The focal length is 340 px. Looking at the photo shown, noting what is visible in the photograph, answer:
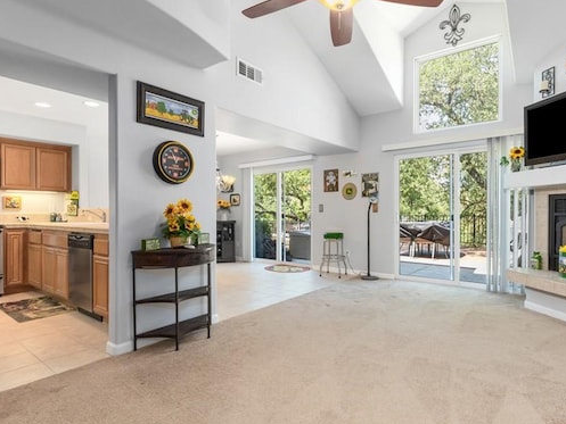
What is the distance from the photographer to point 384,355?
2565 millimetres

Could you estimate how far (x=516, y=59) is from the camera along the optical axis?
4050mm

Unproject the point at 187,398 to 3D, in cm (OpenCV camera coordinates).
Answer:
(-55, 108, 201)

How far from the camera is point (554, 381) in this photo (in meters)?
2.10

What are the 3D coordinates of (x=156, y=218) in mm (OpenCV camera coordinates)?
(-1056, 58, 2939)

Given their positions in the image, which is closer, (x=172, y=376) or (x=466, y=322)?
(x=172, y=376)

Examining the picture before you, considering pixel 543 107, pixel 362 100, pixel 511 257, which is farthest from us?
pixel 362 100

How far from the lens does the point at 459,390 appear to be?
2.01 meters

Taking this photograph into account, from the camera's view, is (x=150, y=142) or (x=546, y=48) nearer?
(x=150, y=142)

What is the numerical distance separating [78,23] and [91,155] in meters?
3.65

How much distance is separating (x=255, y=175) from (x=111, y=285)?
5.43 metres

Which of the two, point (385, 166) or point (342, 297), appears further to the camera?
point (385, 166)

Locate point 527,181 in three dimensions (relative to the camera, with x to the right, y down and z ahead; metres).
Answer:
(2.76, -0.35, 3.73)

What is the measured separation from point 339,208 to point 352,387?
14.2 ft

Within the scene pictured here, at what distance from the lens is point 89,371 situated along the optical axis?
2.40 meters

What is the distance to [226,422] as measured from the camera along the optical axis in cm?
177

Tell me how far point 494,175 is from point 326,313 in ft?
9.92

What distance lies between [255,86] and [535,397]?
367cm

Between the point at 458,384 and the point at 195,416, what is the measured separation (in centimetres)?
158

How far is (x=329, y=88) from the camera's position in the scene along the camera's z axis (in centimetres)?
527

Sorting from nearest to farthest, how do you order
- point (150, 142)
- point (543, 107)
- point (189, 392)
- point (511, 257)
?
point (189, 392), point (150, 142), point (543, 107), point (511, 257)

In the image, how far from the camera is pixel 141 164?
2848 millimetres

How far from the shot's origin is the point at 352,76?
5.13 m
